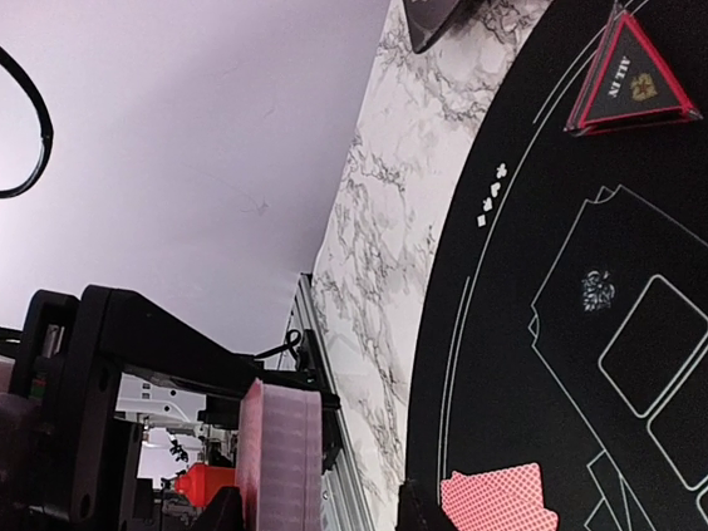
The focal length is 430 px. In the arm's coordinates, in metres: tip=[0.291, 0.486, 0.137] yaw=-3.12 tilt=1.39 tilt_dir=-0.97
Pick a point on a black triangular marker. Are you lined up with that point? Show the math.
Black triangular marker: at (630, 91)
Spot straight below the gripper: (626, 465)
Gap right in the picture: about 0.068 m
Gap up in the picture: about 0.132 m
Picture right, in the arm's axes = (cos(yaw), sin(yaw)) = (cos(-3.12), sin(-3.12)) = (-1.000, -0.022)
Picture up, in the arm's axes = (-sin(yaw), cos(yaw)) = (0.022, -1.000)
Move = gap right * picture right + gap up * picture up = 0.068 * (-1.000, -0.022) + 0.132 * (0.022, -1.000) = (-0.065, -0.133) m
New position = tip + move = (0.291, 0.486) + (-0.065, -0.133) = (0.226, 0.353) m
Distance to move = sqrt((-0.065)^2 + (-0.133)^2) = 0.148 m
Lined up (within 0.02 m)? 0.148 >= 0.02, so no
